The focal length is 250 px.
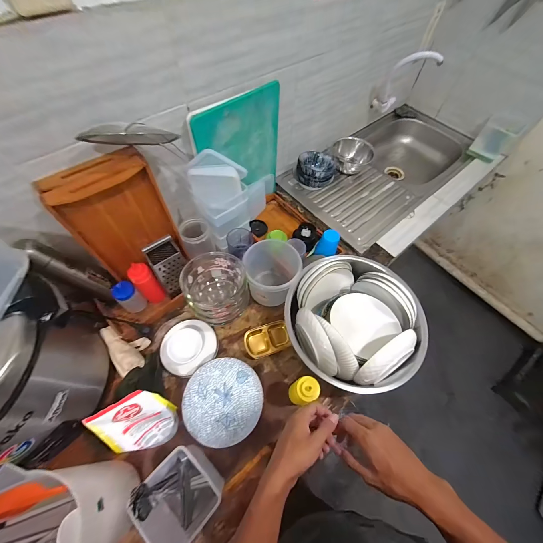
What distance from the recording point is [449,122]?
4.131ft

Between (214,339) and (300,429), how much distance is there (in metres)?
0.408

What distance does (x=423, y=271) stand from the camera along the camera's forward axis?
1.782m

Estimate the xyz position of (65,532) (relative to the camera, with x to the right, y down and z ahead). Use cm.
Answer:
(-35.9, 45.6, 44.1)

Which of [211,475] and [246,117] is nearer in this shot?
[211,475]

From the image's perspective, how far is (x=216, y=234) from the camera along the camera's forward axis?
0.809 metres

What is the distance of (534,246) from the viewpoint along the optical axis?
1312mm

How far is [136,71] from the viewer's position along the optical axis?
0.535 meters

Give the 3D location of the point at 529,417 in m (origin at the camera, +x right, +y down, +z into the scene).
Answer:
(1.401, 0.796, 1.374)

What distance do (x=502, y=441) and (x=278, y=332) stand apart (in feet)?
4.626

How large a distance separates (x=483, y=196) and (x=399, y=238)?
793 mm

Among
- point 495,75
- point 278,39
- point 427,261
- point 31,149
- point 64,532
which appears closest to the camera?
point 64,532

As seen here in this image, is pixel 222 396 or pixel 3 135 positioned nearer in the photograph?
pixel 3 135

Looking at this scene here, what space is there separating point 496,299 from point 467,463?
3.152 ft

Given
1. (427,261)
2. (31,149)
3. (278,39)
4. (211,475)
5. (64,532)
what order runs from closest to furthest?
(64,532), (31,149), (211,475), (278,39), (427,261)

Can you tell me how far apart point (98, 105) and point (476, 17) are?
1410 millimetres

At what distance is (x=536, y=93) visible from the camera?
97.1 centimetres

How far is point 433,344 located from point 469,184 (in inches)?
37.20

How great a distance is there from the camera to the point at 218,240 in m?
0.841

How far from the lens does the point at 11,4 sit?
37.6 centimetres

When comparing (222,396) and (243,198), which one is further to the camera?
(243,198)

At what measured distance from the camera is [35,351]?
1.535 feet

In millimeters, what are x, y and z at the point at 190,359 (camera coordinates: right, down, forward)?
(-231, 251, 723)
